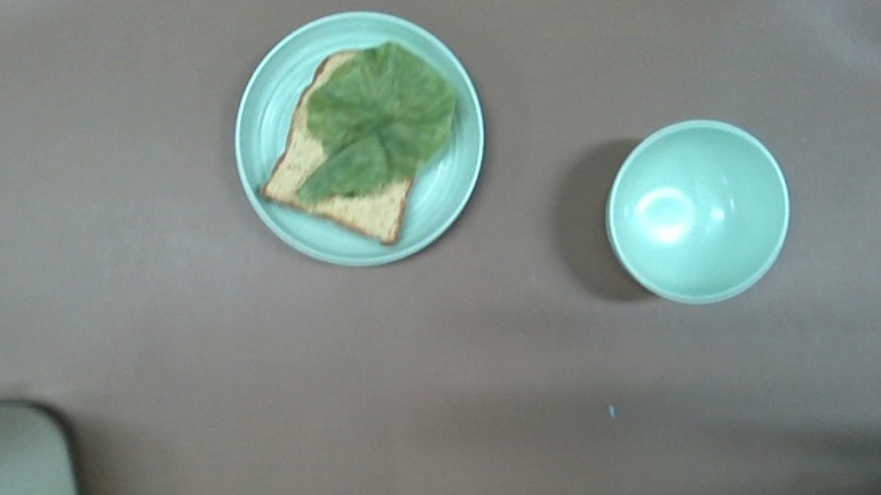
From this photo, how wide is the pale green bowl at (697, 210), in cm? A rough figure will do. 13 centimeters
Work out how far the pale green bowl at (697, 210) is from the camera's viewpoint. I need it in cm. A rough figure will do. 50 centimeters
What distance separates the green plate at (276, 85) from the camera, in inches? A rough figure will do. 20 inches
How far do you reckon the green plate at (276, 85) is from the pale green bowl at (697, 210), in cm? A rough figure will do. 36 centimeters
